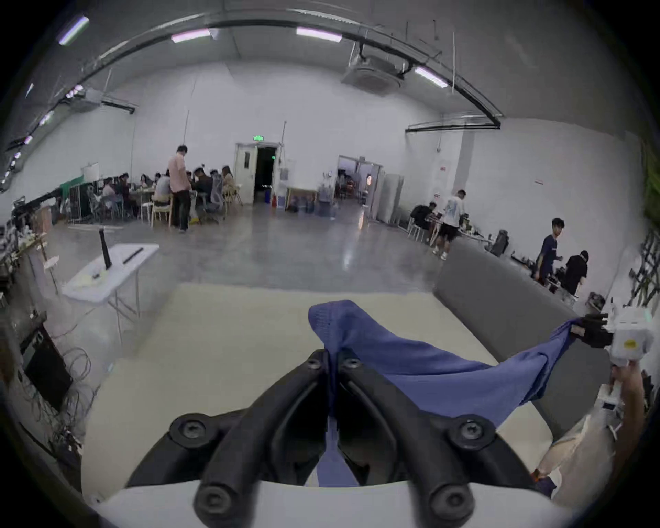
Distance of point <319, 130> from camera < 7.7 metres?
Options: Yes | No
Yes
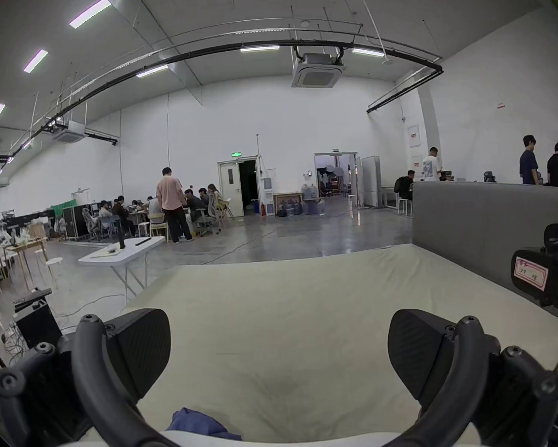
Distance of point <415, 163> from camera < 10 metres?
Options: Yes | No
Yes
